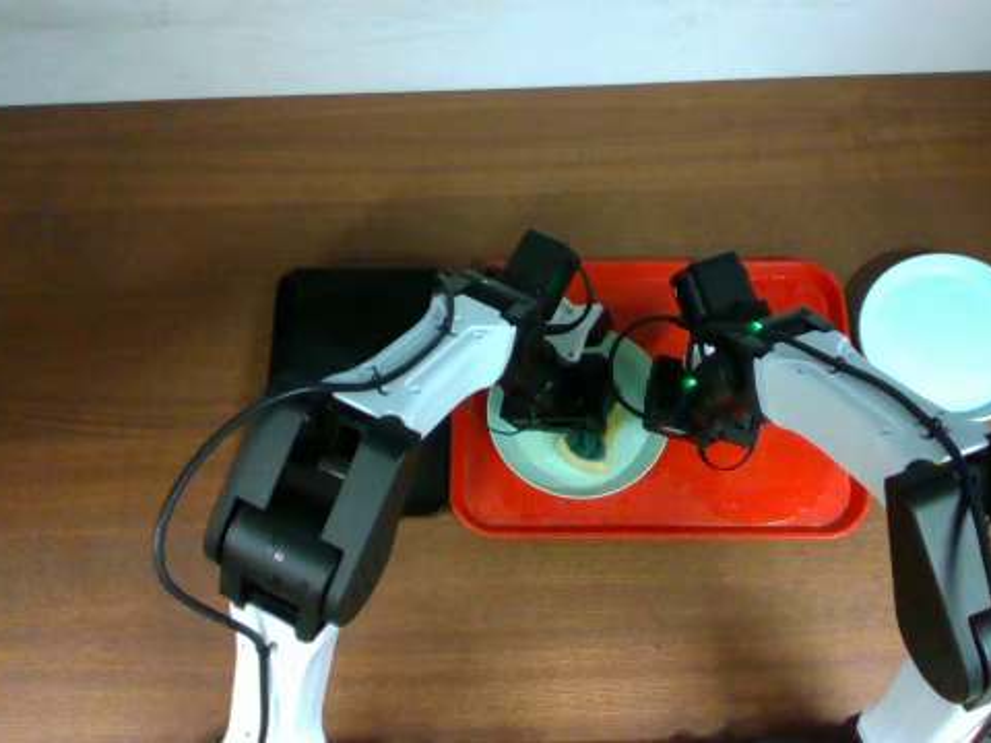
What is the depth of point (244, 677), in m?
0.59
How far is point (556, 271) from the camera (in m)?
0.78
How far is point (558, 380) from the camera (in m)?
0.82
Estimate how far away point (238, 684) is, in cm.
60.1
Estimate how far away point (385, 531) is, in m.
0.53
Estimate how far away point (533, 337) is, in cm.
70.5
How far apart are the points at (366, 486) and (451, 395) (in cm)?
11.8
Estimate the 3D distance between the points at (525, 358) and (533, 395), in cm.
10.5
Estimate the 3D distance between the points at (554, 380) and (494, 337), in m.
0.17
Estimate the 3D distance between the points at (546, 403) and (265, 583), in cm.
35.1
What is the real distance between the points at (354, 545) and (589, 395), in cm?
35.8
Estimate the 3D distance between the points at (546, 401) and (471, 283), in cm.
16.5
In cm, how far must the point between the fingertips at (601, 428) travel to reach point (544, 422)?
9.8
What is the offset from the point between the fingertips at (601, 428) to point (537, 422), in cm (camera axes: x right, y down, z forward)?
-6.3, -1.0, -7.5
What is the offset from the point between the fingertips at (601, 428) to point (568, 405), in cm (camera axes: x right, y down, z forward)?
-3.6, -2.6, -9.3
